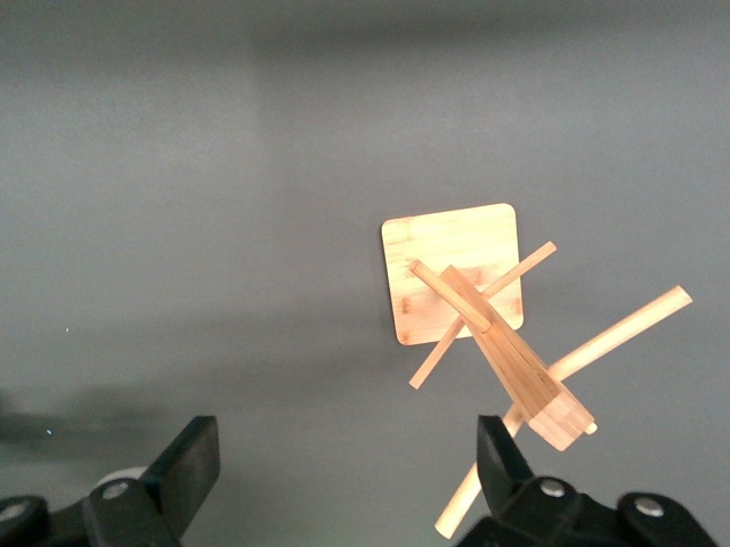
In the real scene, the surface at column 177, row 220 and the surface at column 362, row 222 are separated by 23 centimetres, point to point.
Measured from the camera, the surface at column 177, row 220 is 54 centimetres away.
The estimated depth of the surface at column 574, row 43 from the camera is 50 centimetres.
